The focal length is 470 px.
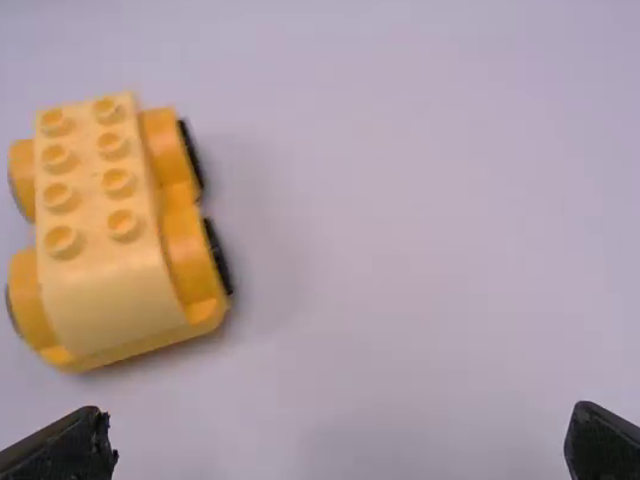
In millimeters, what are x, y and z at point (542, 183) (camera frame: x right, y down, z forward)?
(91, -23, 190)

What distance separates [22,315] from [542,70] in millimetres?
239

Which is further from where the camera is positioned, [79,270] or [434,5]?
[434,5]

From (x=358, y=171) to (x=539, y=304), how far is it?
87mm

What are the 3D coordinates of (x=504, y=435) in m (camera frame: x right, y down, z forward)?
(0.055, 0.059, 0.136)

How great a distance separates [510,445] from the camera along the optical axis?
0.442ft

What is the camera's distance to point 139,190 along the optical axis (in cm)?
14.0

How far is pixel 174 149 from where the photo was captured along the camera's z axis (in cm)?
16.1

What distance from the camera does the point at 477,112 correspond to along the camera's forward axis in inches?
8.43

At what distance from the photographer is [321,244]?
0.176 m

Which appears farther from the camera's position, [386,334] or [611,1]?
[611,1]

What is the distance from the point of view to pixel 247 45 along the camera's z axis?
24.4cm

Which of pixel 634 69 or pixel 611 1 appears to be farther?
pixel 611 1

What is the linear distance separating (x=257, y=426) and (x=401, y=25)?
212 millimetres

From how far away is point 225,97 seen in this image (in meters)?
0.223

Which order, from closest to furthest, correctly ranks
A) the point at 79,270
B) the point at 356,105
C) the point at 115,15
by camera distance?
the point at 79,270
the point at 356,105
the point at 115,15

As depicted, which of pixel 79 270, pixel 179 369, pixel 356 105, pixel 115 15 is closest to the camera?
pixel 79 270

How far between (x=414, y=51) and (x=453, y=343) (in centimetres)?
15.6

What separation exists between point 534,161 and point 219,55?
0.159m

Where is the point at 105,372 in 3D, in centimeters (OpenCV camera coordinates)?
(-6.9, 4.3, 15.1)

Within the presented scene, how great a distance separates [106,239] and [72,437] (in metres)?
0.062

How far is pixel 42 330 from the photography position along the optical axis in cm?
13.0

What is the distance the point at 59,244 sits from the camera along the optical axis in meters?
0.132
